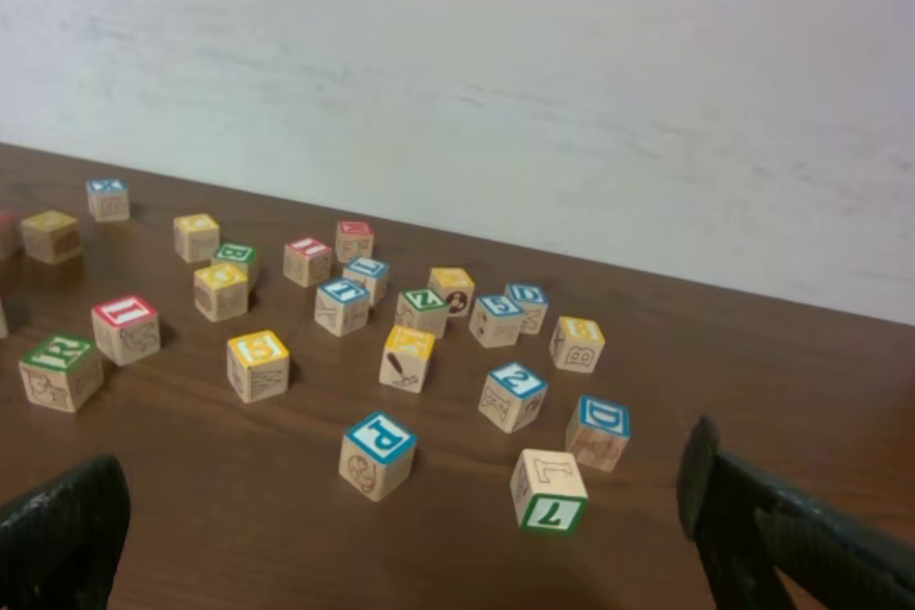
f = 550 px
is the red-edged block at (124, 316) on the left or right of the robot's hand in this shot?
Left.
From the camera's view, is the gripper positioned to the right of the cube at (260, 361)? Yes or no?
Yes.
To place the red-edged block at (124, 316) at the yellow block at (410, 341), which direction across the image would it travel, left or right?
Right.
